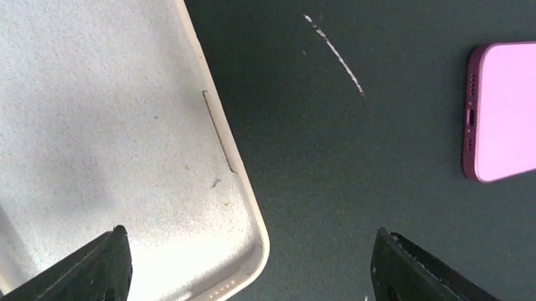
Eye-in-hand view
Input: Which half of the picture (left or right) would you mask so that the purple-pink phone disappears?
Output: Right
Input: On which side of the purple-pink phone, right or left as the camera sees it, should a brace go so it doesn't tip when the gripper pushes it sideways?
Output: Right
Input: Suppose a sheet of paper hides the photo's right half. Would most of the phone case at (x=95, y=130) be hidden?
Output: No
